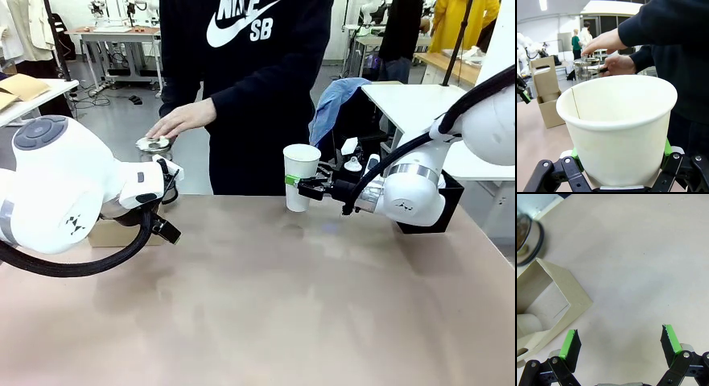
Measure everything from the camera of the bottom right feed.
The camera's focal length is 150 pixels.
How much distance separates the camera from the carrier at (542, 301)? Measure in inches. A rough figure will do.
11 in
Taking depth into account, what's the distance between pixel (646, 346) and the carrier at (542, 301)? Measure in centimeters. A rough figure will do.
21 cm
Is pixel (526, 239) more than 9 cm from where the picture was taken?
Yes
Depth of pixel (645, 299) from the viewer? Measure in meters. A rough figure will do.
0.24 m
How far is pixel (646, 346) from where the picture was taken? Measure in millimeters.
228 mm
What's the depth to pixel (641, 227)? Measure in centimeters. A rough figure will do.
25 cm
